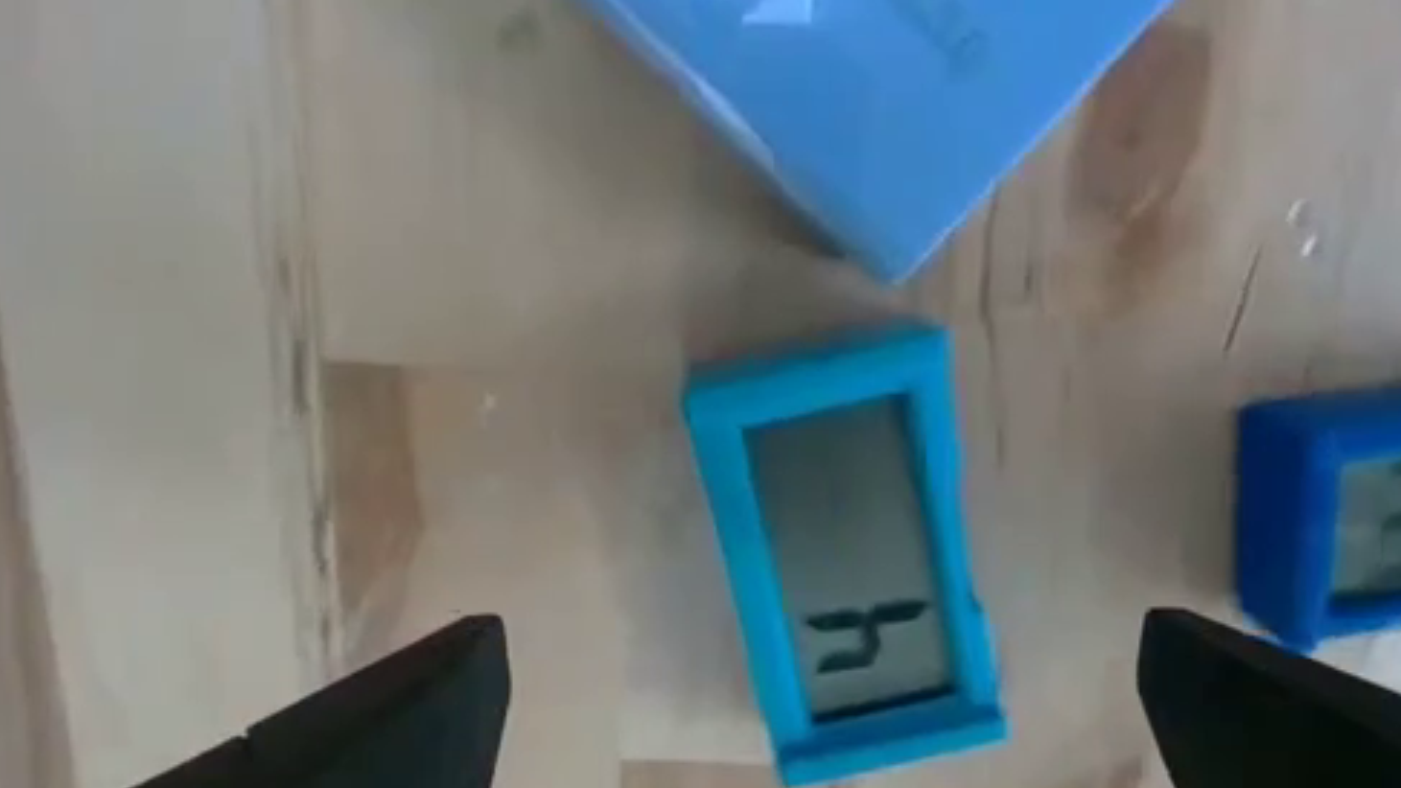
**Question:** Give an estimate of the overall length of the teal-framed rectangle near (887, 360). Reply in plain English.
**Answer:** That's around 6.1 cm.

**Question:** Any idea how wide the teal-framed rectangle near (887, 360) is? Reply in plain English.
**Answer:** About 3.3 cm, judging by the image.

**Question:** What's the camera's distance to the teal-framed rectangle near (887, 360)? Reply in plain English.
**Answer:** The camera is 12.0 cm from the teal-framed rectangle near (887, 360).

